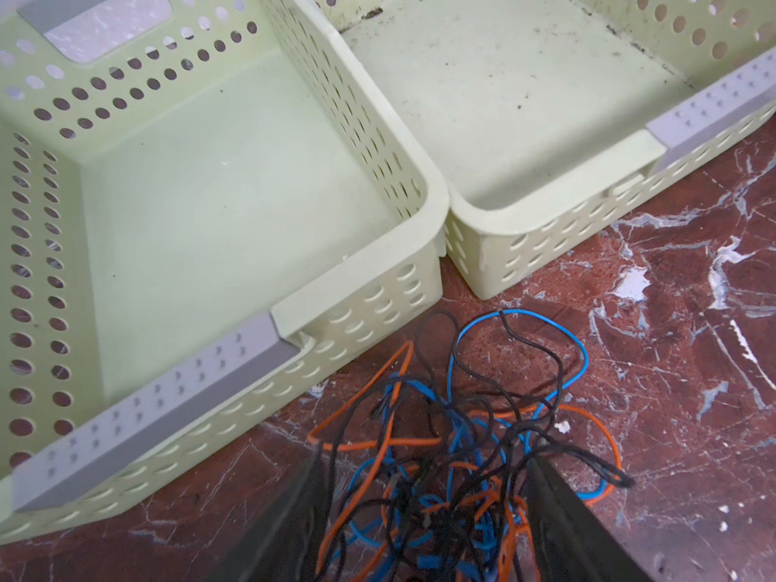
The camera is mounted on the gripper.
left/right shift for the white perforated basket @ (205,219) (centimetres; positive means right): -15
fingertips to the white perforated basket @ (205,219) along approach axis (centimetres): 16
